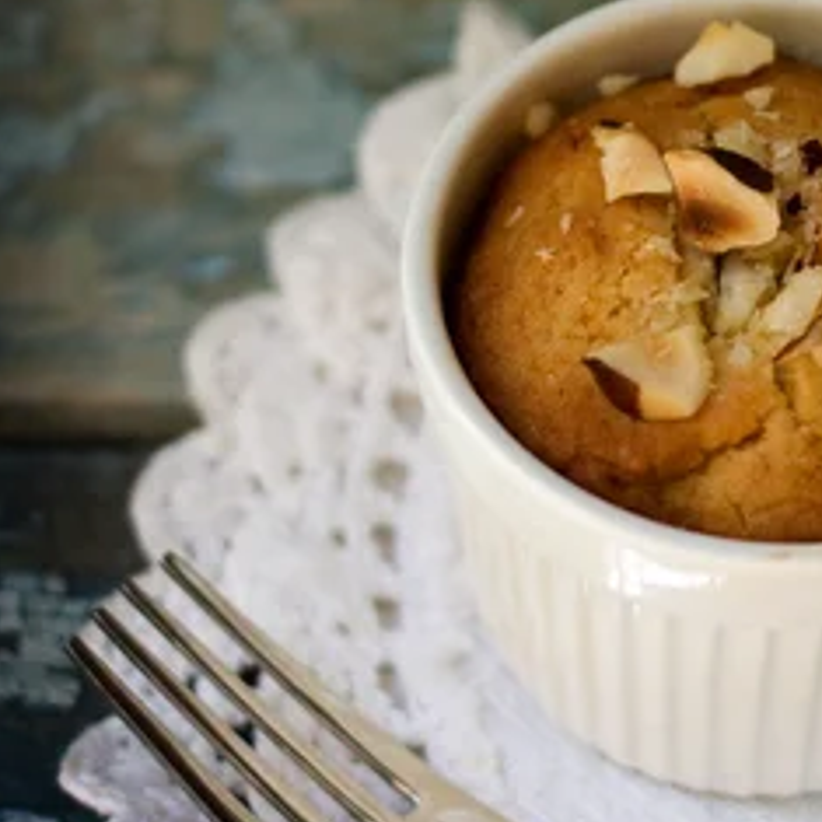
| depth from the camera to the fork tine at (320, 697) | 44.7 cm. |
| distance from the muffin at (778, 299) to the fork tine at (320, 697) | 7.1 cm. |
